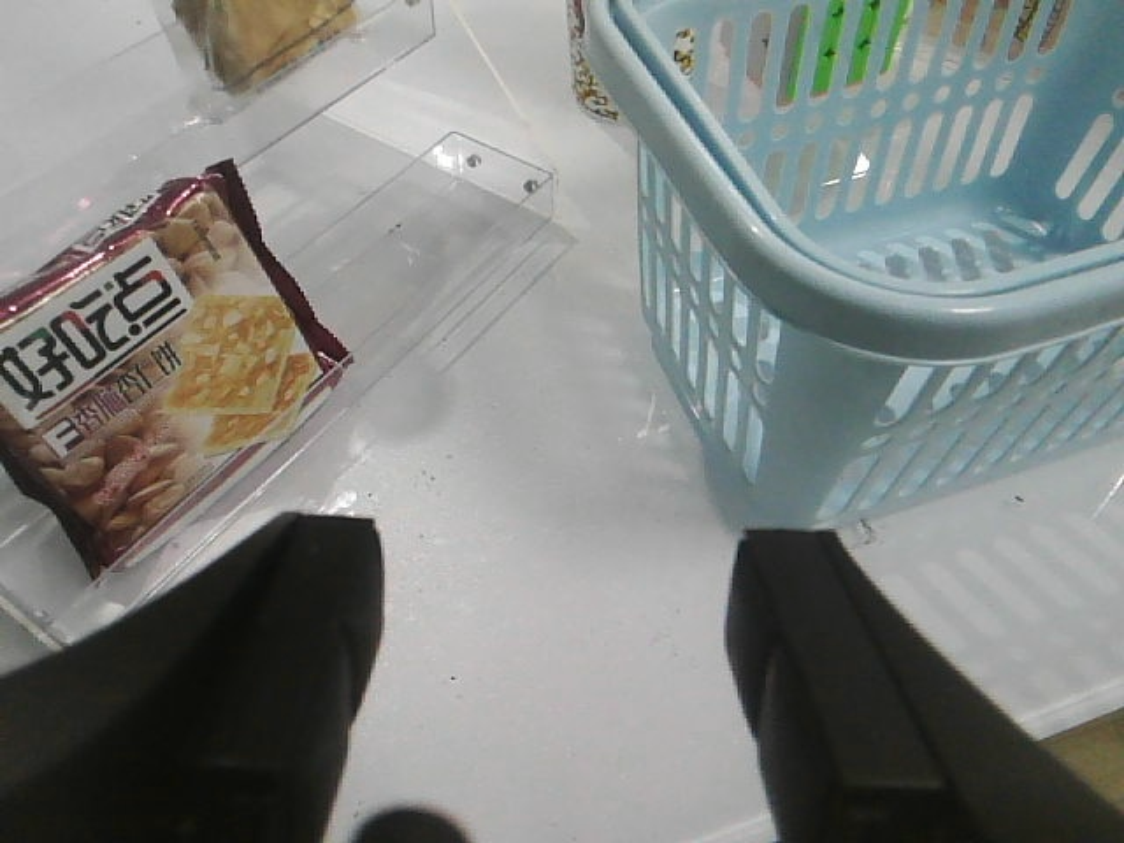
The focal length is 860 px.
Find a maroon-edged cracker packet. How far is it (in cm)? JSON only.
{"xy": [165, 350], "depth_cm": 35.6}
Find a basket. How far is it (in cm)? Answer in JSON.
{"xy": [884, 185], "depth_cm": 49.6}
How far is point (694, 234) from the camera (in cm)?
34.8
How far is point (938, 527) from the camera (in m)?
0.398
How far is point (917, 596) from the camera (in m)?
0.377
